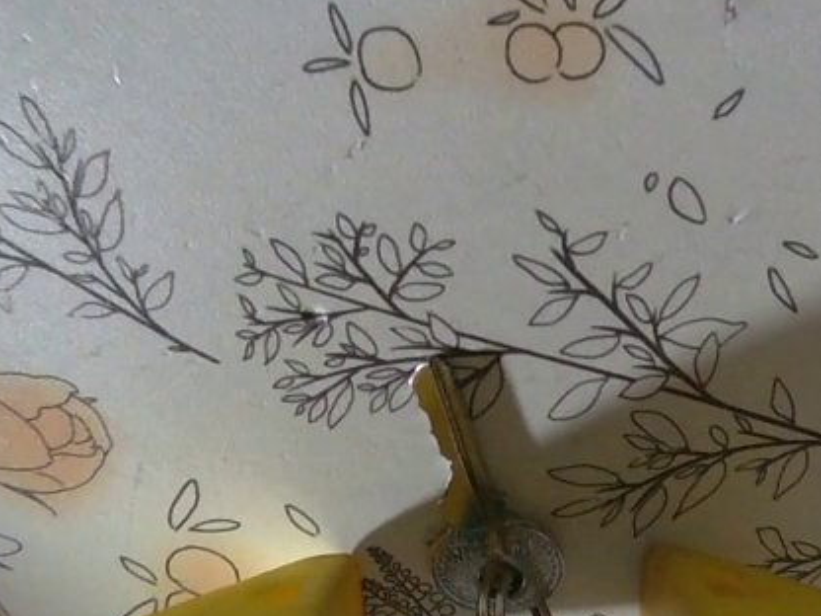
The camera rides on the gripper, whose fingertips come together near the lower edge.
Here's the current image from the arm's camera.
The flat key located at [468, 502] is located 1.4 centimeters from the end effector's fingertips.
